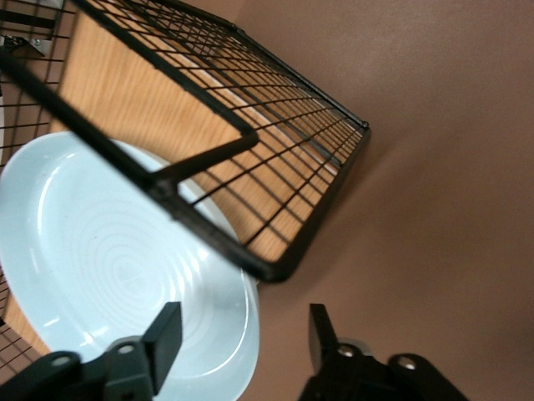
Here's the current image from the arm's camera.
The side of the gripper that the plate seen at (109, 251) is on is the left.
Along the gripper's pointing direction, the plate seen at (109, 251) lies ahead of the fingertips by 39 millimeters.
